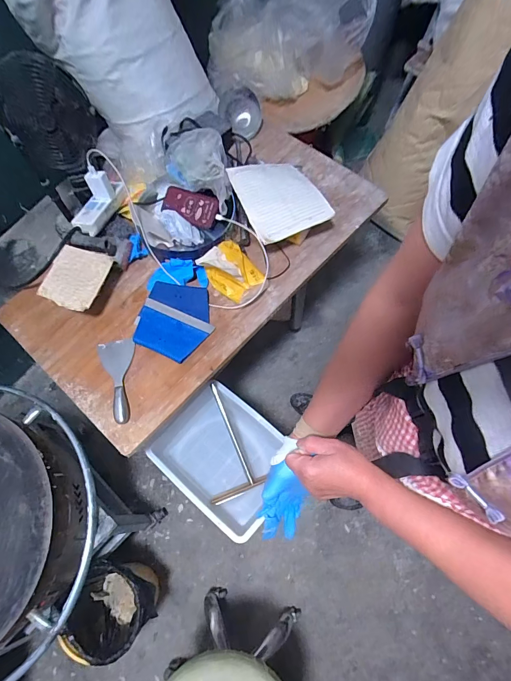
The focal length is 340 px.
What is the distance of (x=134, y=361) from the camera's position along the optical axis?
82.9cm

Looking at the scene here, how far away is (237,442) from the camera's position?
3.088ft

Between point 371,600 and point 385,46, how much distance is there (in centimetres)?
213.5

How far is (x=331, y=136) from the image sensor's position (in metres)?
1.595

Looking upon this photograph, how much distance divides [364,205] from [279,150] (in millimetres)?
314

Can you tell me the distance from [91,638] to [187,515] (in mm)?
455

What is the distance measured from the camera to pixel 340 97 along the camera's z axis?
1.368 meters

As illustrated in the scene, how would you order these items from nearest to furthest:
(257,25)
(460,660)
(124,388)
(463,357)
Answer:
(463,357) → (124,388) → (460,660) → (257,25)

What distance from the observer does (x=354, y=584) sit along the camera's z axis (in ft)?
3.348

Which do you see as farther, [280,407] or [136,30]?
[280,407]

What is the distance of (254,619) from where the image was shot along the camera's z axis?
948 mm

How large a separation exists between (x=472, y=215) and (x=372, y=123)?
1.718 m

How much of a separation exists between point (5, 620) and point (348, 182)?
1300 millimetres

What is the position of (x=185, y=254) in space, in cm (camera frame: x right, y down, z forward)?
(-17.9, -19.3, 90.8)

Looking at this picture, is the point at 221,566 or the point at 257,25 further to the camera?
the point at 257,25

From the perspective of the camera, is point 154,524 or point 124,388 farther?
point 154,524

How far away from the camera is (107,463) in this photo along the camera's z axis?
1209 millimetres

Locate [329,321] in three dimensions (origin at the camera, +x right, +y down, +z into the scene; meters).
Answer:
(0.306, -0.042, 1.483)

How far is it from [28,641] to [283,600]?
793mm

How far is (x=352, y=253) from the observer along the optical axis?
5.237ft

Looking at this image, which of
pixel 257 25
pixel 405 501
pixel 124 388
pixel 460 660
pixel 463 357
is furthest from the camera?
pixel 257 25

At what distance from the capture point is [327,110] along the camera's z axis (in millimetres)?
1352

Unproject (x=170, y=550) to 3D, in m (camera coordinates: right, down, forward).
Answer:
(-0.306, 0.771, 1.076)
